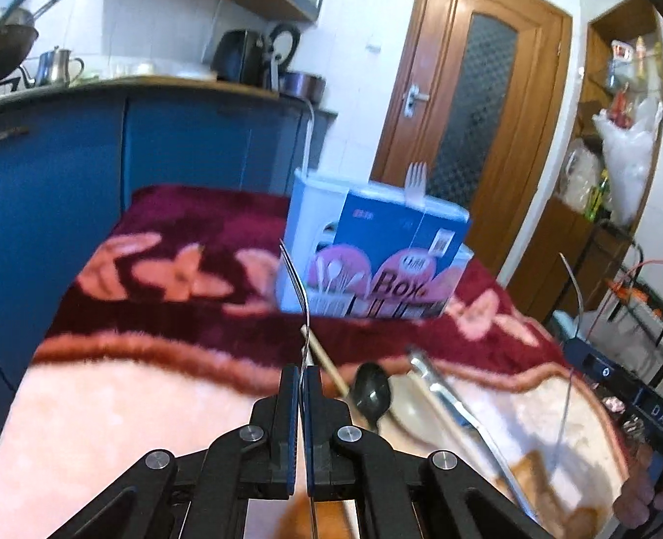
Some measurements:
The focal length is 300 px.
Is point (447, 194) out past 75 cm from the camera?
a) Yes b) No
a
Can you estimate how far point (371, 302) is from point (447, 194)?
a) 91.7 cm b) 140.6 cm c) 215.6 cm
b
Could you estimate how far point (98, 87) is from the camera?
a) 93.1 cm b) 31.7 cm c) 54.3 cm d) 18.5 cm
b
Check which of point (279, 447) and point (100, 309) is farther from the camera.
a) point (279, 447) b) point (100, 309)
b
